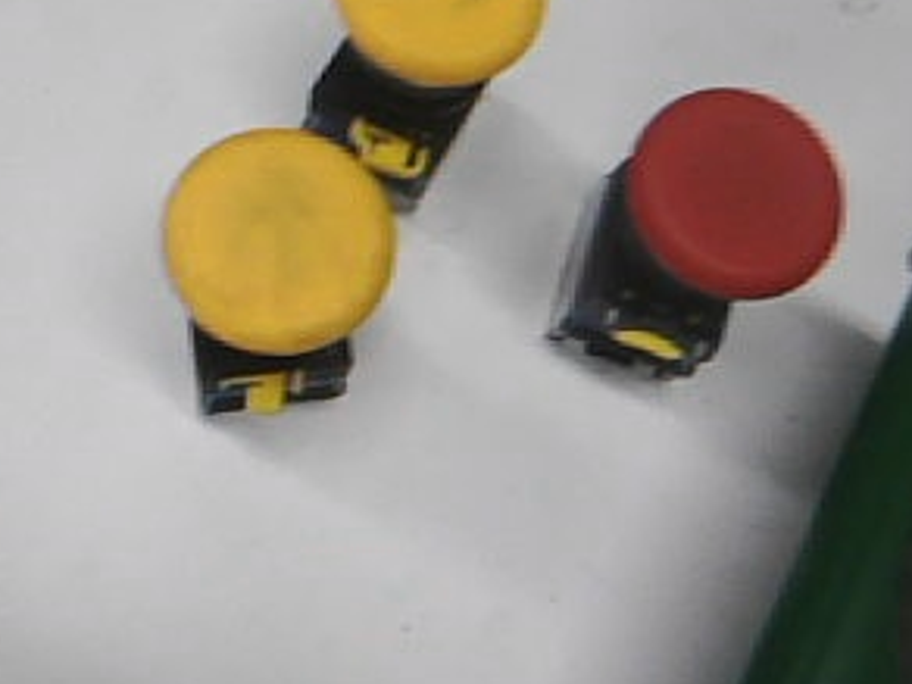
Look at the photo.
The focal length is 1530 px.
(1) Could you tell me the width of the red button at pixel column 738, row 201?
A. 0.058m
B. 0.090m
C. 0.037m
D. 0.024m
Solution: C
